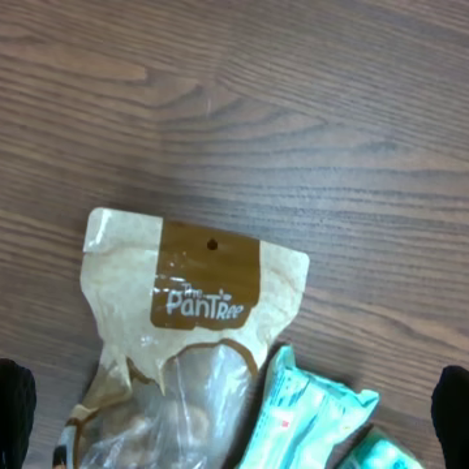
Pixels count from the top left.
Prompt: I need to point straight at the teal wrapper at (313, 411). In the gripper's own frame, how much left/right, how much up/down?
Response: 2.2 inches to the right, 6.0 inches down

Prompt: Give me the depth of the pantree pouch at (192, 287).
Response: About 10.0 inches

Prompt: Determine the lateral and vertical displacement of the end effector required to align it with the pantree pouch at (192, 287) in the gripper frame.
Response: 0.9 inches to the left, 2.6 inches down

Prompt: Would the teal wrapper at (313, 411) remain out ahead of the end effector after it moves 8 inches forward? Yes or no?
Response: No

